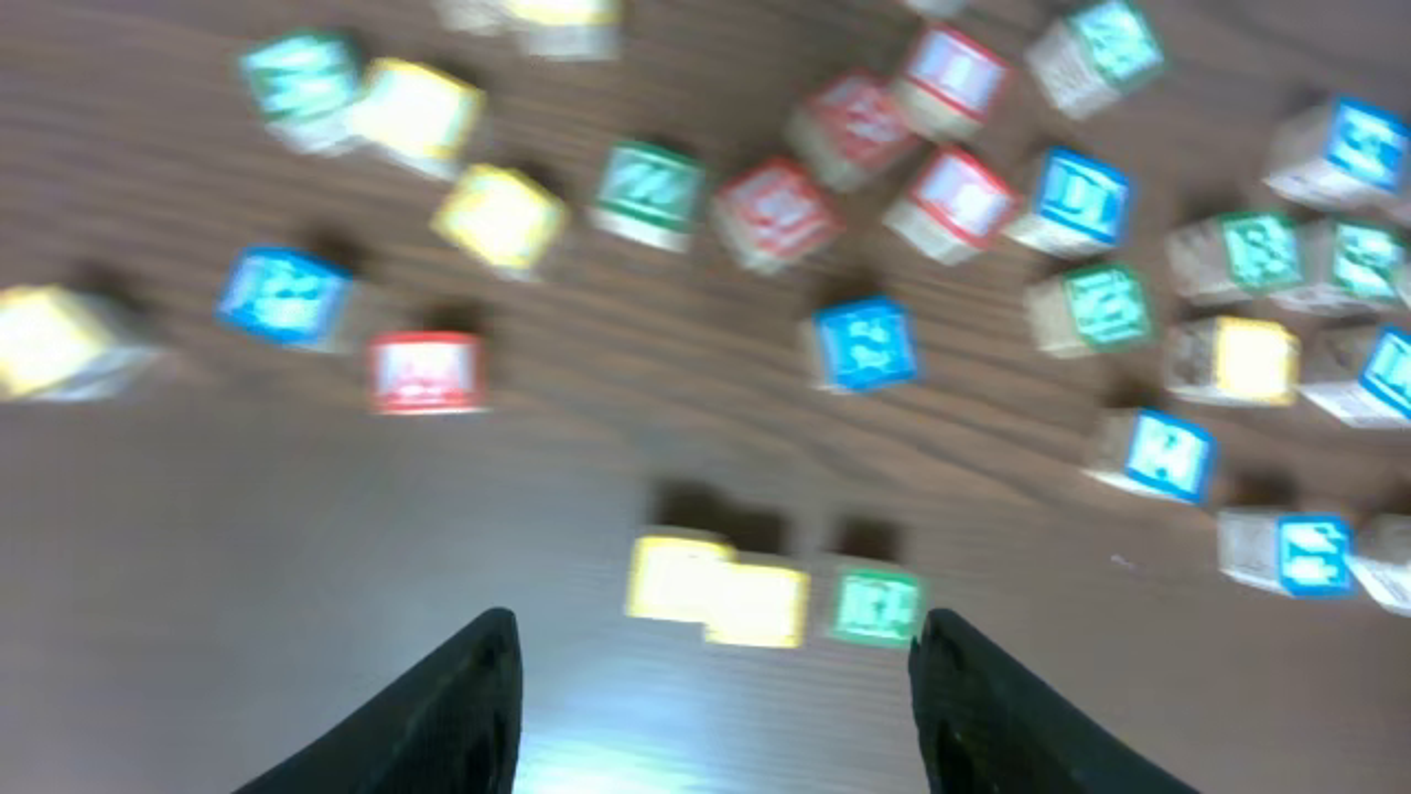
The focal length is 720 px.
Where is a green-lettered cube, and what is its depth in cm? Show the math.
Pixel: (649, 190)
Edge pixels: (637, 238), (664, 147)
Size in the image = √((664 - 637)² + (238 - 147)²) = 95 px
Physical size ≈ 3.6 cm
Depth = focal length × physical size / size in the image = 720 × 3.6 / 95 = 27.3 cm
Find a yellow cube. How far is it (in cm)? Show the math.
Pixel: (497, 217)
Edge pixels: (477, 254), (525, 180)
Size in the image = √((525 - 477)² + (254 - 180)²) = 88 px
Physical size ≈ 3.3 cm
Depth = focal length × physical size / size in the image = 720 × 3.3 / 88 = 27.0 cm
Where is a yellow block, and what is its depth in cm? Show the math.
Pixel: (1257, 349)
Edge pixels: (1251, 400), (1260, 323)
Size in the image = √((1260 - 1251)² + (400 - 323)²) = 78 px
Physical size ≈ 3.2 cm
Depth = focal length × physical size / size in the image = 720 × 3.2 / 78 = 29.5 cm
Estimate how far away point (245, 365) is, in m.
0.28
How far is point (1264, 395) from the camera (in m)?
0.29
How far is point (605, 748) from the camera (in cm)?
29.4
